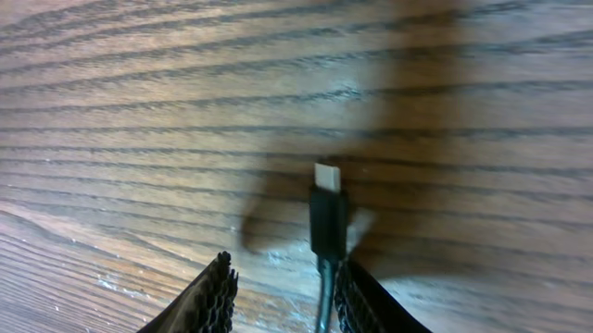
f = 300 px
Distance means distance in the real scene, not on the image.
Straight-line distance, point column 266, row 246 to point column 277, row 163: 1.3 in.
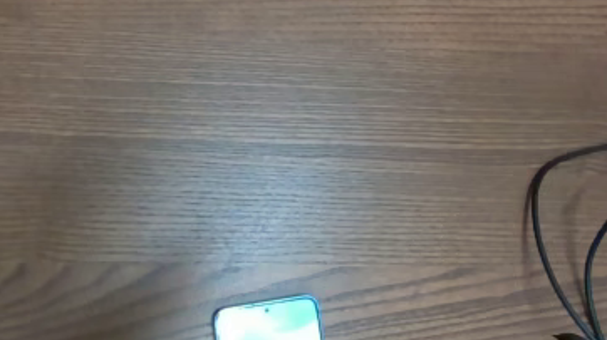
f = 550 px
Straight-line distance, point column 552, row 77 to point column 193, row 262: 13.4 in.
